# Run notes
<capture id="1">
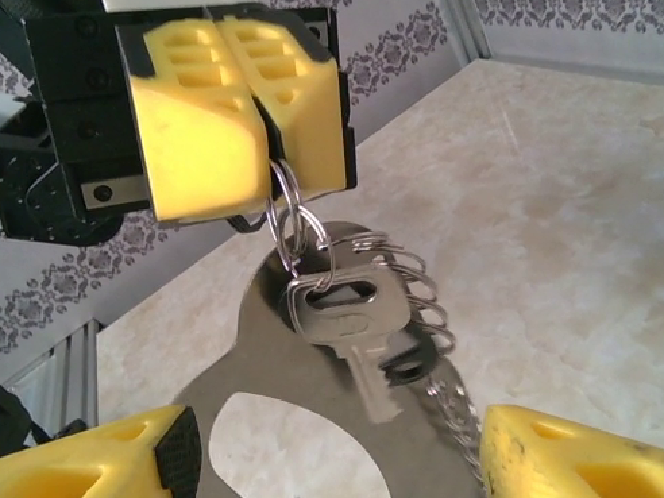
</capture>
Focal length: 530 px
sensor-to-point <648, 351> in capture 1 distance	35.4 centimeters
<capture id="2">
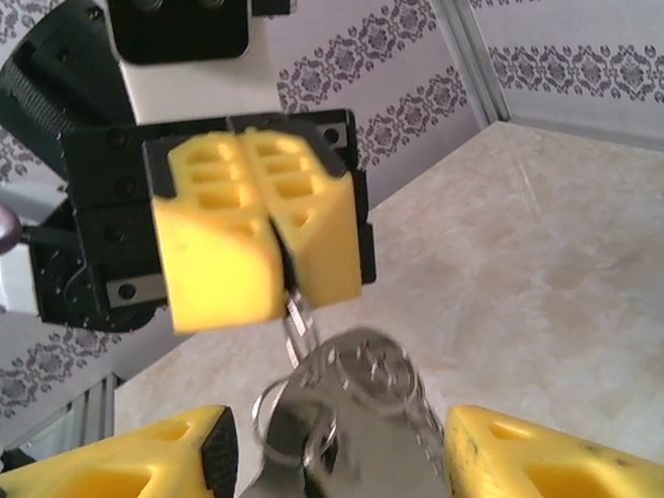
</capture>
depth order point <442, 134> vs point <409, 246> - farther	point <442, 134>
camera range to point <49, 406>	78.5 centimeters
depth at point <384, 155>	84.4 centimeters
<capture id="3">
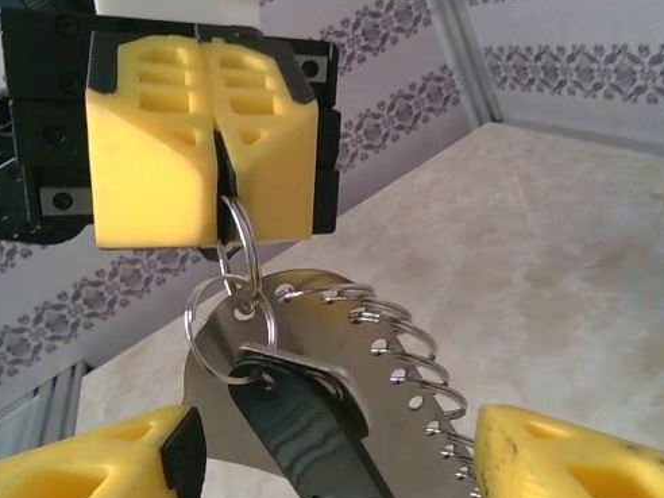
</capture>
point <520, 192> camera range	61.8 centimeters
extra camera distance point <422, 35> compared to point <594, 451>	71.8 centimeters
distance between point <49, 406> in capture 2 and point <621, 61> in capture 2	89.4 centimeters
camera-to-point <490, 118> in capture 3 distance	85.2 centimeters
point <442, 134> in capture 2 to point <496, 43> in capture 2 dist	16.0 centimeters
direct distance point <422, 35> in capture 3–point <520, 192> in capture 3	32.1 centimeters
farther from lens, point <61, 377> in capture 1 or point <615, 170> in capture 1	point <61, 377> in capture 1
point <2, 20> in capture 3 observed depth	14.6 centimeters
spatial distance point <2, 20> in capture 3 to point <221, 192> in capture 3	9.9 centimeters
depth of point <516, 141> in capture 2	75.3 centimeters
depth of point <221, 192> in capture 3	10.1 centimeters
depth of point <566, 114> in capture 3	70.7 centimeters
